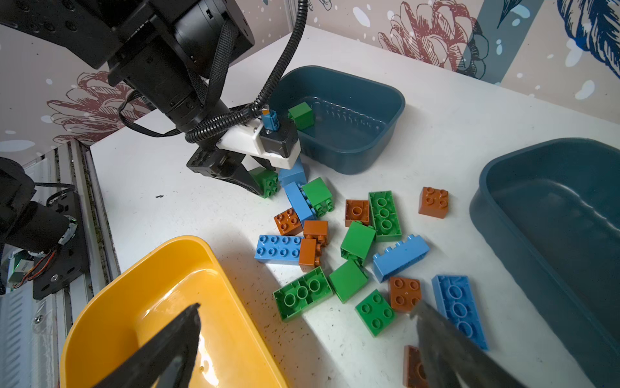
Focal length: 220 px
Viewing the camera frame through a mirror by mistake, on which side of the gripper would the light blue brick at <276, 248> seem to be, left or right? right
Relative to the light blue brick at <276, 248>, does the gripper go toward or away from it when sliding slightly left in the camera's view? toward
